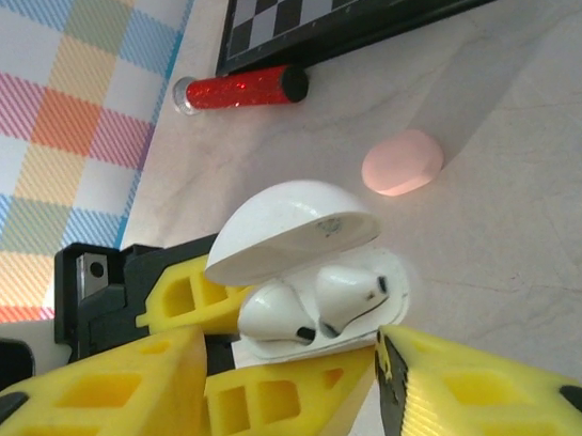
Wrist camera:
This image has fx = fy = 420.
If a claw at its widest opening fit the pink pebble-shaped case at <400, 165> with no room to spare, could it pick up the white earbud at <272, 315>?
Yes.

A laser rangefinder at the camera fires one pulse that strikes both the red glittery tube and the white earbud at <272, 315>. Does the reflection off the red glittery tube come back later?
Yes.

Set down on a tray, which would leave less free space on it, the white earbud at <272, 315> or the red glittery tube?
The red glittery tube.

